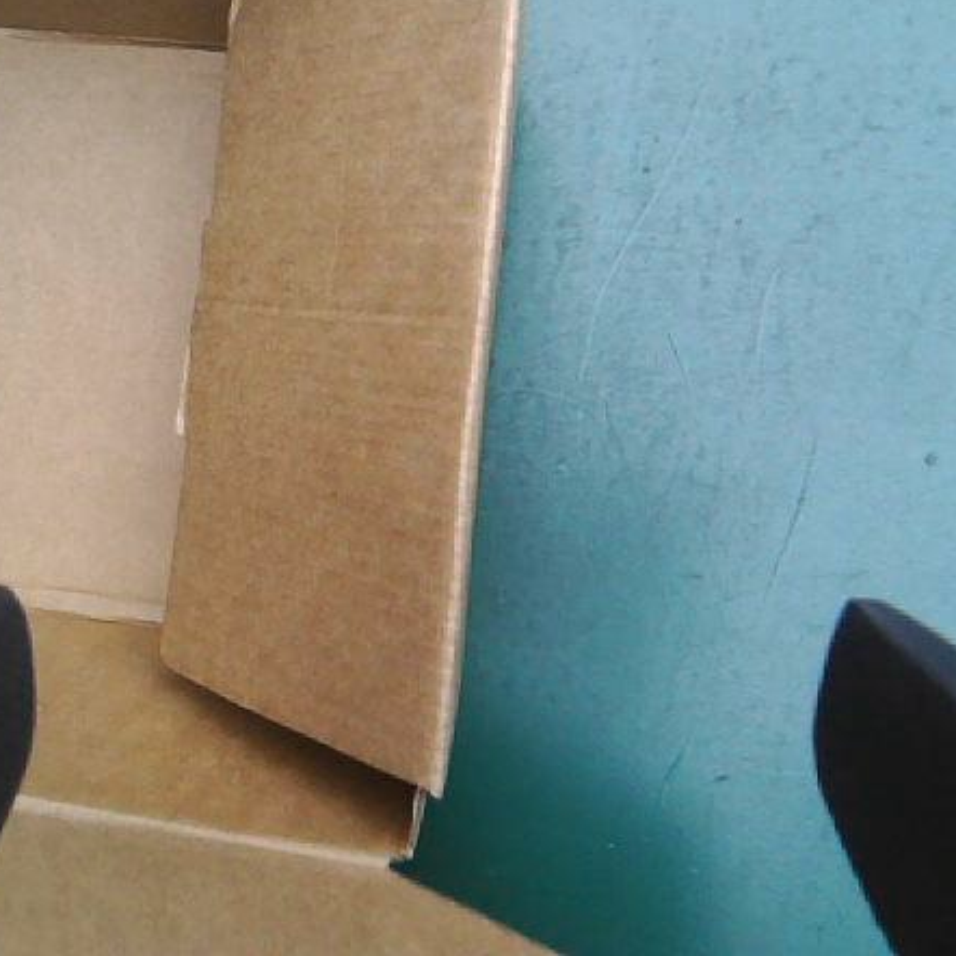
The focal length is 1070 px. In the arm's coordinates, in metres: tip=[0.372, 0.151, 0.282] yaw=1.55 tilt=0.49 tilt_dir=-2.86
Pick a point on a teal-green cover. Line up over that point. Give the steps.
Teal-green cover: at (801, 360)
Going straight down, the gripper lands at: (519, 567)
Error right in the image ≈ 0.081 m
Error up in the image ≈ 0.062 m
Image right, in the arm's axes = (cos(yaw), sin(yaw)) = (cos(1.55), sin(1.55)) = (0.021, 1.000)
Image up, in the arm's axes = (-sin(yaw), cos(yaw)) = (-1.000, 0.021)
Move = error right × image right + error up × image up = 0.081 × (0.021, 1.000) + 0.062 × (-1.000, 0.021) = (-0.060, 0.082) m
Target = tip + move = (0.372, 0.151) + (-0.060, 0.082) = (0.312, 0.233) m
Length of the move = √((-0.060)² + 0.082²) = 0.102 m
Lined up before the move (within 0.02 m)? 0.102 ≥ 0.02, so no
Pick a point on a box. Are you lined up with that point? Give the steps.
Box: at (9, 133)
Going straight down, the gripper lands at: (519, 567)
Error right in the image ≈ -0.163 m
Error up in the image ≈ 0.132 m
Image right, in the arm's axes = (cos(yaw), sin(yaw)) = (cos(1.55), sin(1.55)) = (0.021, 1.000)
Image up, in the arm's axes = (-sin(yaw), cos(yaw)) = (-1.000, 0.021)
Move = error right × image right + error up × image up = -0.163 × (0.021, 1.000) + 0.132 × (-1.000, 0.021) = (-0.135, -0.160) m
Target = tip + move = (0.372, 0.151) + (-0.135, -0.160) = (0.237, -0.009) m
Length of the move = √((-0.135)² + (-0.160)²) = 0.209 m
Lined up (within 0.02 m)? 0.209 ≥ 0.02, so no
